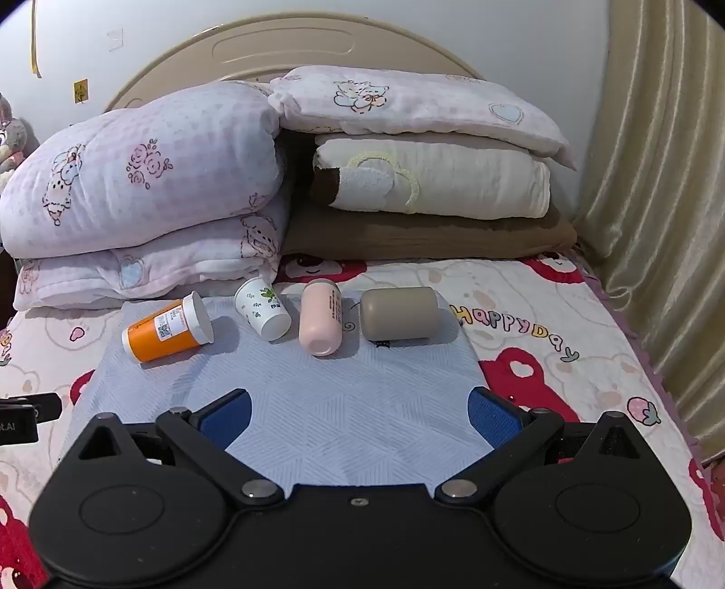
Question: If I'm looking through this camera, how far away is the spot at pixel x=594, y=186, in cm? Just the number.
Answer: 92.2

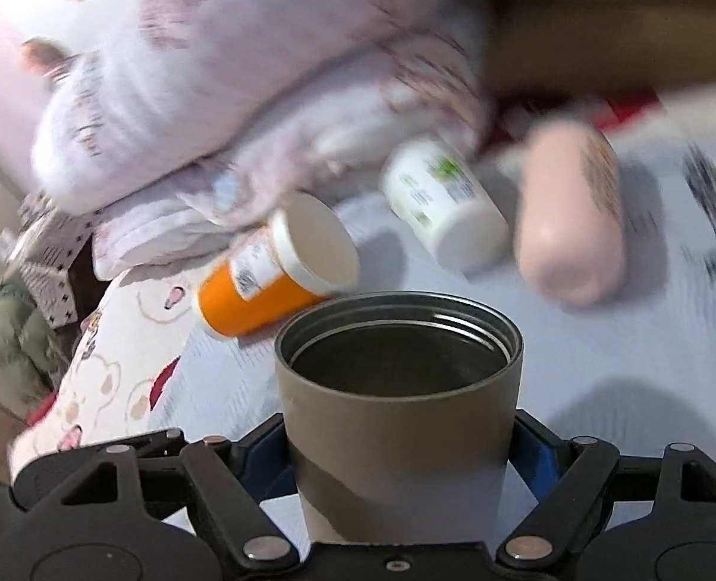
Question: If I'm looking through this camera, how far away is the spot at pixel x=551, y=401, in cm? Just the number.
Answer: 20.7

